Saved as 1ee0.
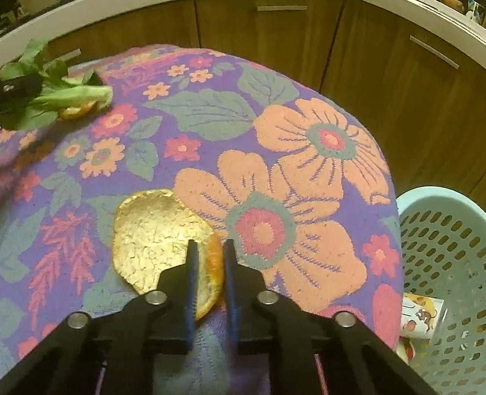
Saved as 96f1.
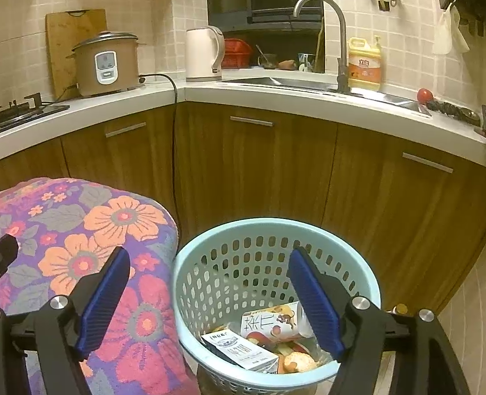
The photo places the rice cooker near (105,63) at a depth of 71.1 centimeters.
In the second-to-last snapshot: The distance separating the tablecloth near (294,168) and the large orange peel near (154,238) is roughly 10.0 centimeters.
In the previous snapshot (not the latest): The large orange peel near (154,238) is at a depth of 12.1 centimeters.
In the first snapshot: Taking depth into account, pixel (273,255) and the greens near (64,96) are 21.3 centimeters apart.
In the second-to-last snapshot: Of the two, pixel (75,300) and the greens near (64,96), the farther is the greens near (64,96).
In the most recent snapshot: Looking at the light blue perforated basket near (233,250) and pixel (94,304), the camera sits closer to pixel (94,304).
